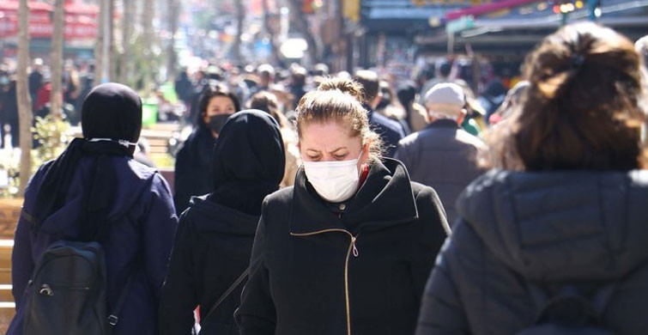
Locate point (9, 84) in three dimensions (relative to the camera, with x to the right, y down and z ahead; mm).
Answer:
(-5838, -1535, 42812)

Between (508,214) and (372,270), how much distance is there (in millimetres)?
2122

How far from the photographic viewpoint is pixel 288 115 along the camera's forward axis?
23.4 metres

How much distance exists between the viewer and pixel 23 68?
73.5 ft

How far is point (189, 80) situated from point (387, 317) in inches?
2206

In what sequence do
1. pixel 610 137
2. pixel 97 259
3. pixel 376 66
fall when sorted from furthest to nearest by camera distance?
pixel 376 66 → pixel 97 259 → pixel 610 137

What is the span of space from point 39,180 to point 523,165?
440 centimetres

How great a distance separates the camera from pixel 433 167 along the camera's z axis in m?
14.2

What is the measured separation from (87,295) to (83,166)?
0.74 meters

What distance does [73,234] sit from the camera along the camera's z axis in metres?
8.88

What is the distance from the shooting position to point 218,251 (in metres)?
9.19

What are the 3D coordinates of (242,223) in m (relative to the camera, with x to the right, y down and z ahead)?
(-0.33, 0.22, 9.23)

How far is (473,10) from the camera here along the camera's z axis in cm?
3675

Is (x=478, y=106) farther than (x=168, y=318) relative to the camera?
Yes

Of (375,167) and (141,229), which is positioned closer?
(375,167)

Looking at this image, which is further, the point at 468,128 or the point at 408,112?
the point at 408,112

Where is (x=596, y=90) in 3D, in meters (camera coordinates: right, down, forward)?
(0.58, -0.16, 4.94)

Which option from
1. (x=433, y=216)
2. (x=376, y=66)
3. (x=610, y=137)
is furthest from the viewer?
(x=376, y=66)

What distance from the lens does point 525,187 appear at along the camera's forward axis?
4.91m

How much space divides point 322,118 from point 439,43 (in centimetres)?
3630

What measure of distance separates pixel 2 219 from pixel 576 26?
31.6 ft

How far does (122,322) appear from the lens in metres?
8.86

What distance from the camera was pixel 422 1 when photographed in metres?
56.9
